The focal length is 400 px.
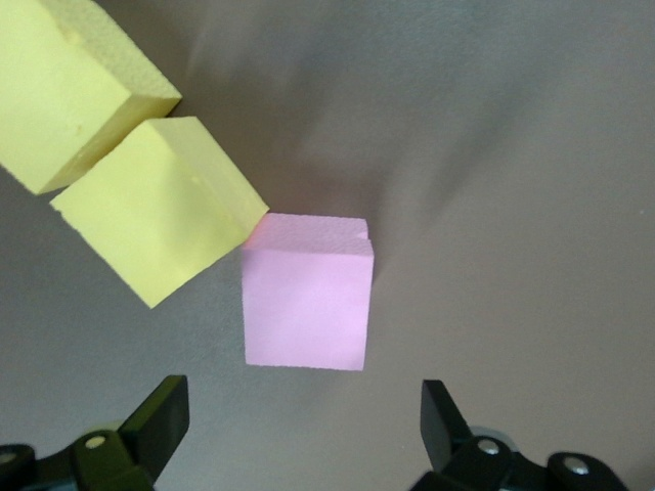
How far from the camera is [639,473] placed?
0.299 m

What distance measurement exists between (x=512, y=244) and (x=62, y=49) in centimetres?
24.0

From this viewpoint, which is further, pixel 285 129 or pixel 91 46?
pixel 285 129

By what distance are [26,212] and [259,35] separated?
6.74 inches

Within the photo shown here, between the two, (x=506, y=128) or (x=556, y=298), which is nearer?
(x=506, y=128)

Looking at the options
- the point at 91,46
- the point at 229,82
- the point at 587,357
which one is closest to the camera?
the point at 91,46

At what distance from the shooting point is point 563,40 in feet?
0.656

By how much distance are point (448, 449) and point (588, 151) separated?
0.187 m

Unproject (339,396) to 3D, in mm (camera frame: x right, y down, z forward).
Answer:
(6, 102, 277)

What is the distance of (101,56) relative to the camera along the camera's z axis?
0.515 ft

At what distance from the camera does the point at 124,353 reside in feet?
0.872

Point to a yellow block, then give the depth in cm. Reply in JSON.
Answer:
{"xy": [155, 210], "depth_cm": 17.0}

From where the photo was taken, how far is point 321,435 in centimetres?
28.9

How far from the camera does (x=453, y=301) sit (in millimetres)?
251

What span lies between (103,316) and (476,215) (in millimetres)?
242

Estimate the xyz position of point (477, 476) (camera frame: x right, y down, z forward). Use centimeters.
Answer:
(3.4, 5.3, 9.2)

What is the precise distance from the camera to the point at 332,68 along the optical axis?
0.205 metres

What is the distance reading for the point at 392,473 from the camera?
30.1 centimetres
